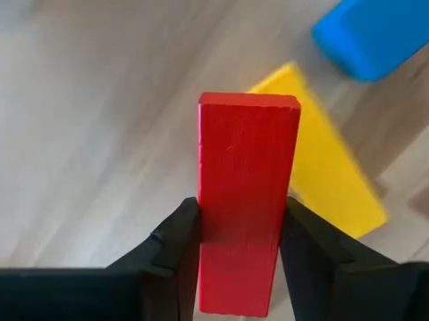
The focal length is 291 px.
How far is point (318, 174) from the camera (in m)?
0.136
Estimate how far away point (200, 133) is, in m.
0.084
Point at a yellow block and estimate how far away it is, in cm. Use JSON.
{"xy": [332, 174], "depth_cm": 13.6}
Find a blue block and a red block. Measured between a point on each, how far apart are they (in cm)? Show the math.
Blue block: pixel (380, 32), depth ≈ 10.7 cm
Red block: pixel (244, 196), depth ≈ 9.1 cm
Offset in the image plane ≈ 8.0 cm
Depth offset = 10.7 − 9.1 = 1.6 cm
Total distance = √(offset in the image plane² + depth offset²) = √(8.0² + 1.6²) = 8.2 cm
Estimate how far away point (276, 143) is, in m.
0.084
